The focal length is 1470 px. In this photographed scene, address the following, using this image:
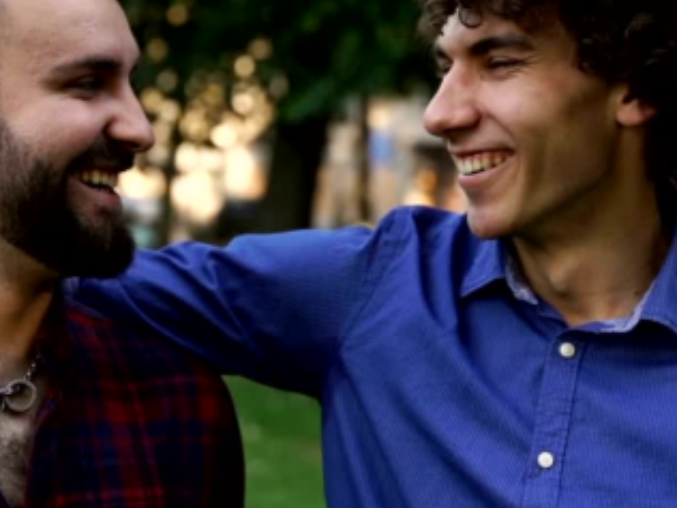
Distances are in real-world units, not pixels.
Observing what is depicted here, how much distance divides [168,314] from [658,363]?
102 centimetres

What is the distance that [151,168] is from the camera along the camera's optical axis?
82.5 ft

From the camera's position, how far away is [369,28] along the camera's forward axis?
13285 mm

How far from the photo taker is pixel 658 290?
2.65 m

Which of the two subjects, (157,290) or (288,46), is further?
(288,46)

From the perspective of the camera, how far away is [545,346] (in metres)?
2.72

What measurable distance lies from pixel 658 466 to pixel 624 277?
0.44m

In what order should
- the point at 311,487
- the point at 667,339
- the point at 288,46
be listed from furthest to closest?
the point at 288,46
the point at 311,487
the point at 667,339

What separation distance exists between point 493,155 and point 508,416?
50cm

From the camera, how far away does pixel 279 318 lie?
120 inches

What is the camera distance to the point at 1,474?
253cm

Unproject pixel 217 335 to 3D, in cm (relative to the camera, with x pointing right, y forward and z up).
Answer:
(-26, 309, -17)

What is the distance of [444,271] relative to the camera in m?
2.93

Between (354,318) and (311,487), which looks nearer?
(354,318)

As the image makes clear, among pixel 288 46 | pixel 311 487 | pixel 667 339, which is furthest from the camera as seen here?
pixel 288 46

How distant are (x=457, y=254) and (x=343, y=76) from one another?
11.0 m

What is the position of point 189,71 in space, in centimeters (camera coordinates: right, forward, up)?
(-177, 1736, 217)

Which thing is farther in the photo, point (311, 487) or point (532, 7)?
point (311, 487)

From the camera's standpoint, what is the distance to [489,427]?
267 centimetres

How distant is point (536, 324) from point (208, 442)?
2.16 ft

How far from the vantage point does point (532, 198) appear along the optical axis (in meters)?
2.77

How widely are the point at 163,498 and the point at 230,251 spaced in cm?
68

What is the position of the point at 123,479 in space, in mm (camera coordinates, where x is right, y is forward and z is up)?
(-387, 2625, -405)
